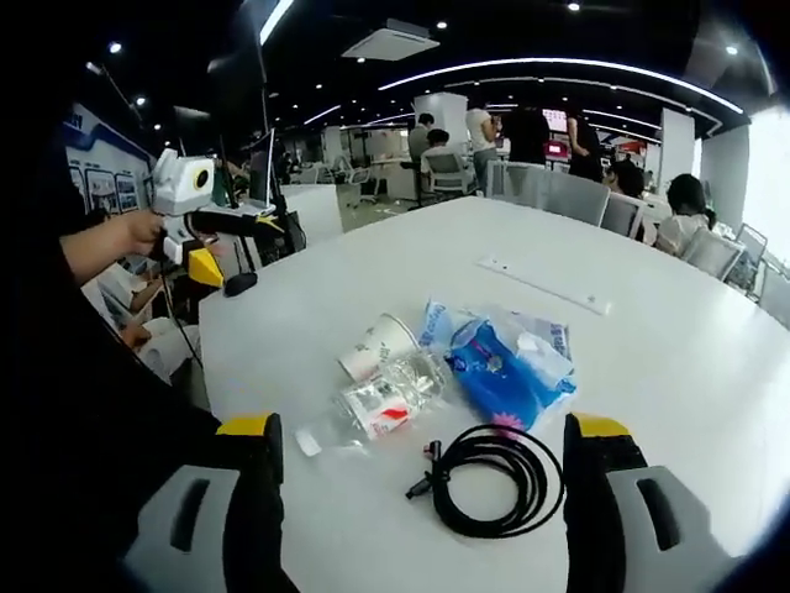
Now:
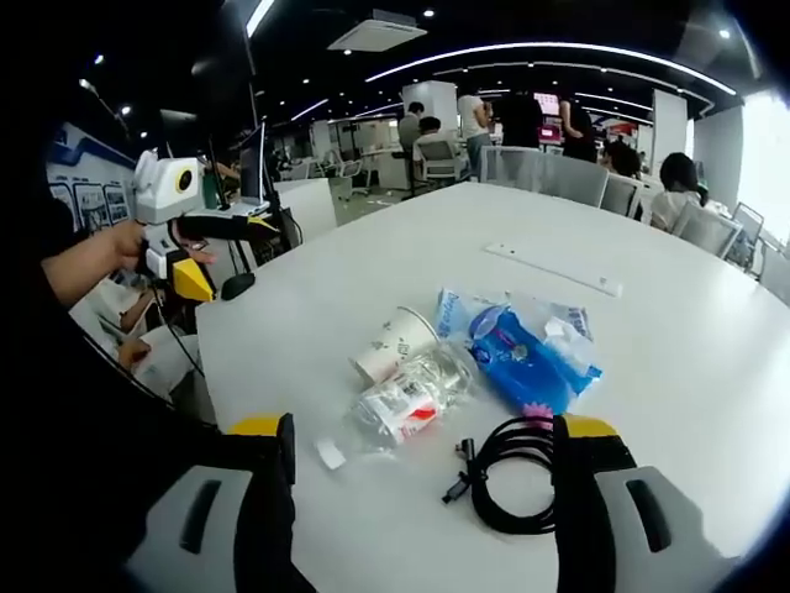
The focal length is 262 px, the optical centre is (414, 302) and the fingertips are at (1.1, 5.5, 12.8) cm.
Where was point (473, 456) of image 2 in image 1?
[438, 457]
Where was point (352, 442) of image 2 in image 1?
[328, 434]
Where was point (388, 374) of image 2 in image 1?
[367, 375]
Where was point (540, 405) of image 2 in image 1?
[509, 416]
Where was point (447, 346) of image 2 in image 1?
[426, 353]
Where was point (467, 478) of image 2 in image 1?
[430, 478]
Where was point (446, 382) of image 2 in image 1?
[420, 386]
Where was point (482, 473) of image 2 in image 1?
[444, 474]
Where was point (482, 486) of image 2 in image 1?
[443, 486]
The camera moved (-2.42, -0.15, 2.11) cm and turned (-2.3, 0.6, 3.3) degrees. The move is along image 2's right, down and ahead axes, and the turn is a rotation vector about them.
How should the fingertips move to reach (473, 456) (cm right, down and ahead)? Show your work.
Match in image 1: (438, 457)
Lens distortion: too large to triangulate
Depth by eye ≈ 20.4 cm
Right of the camera ≈ 5.3 cm
Down from the camera ≈ 14.0 cm
Offset = (right, down, depth) - fingertips = (5.3, 14.0, 20.4) - (1.1, 5.5, 12.8) = (4.2, 8.5, 7.6) cm
Would closing now pinch that exact spot? no
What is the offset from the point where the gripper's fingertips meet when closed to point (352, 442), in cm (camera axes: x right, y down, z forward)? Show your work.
Match in image 1: (328, 434)
Lens distortion: too large to triangulate
Depth by eye ≈ 24.1 cm
Right of the camera ≈ -6.5 cm
Down from the camera ≈ 14.8 cm
Offset = (right, down, depth) - fingertips = (-6.5, 14.8, 24.1) - (1.1, 5.5, 12.8) = (-7.6, 9.3, 11.3) cm
Would closing now pinch that exact spot? no
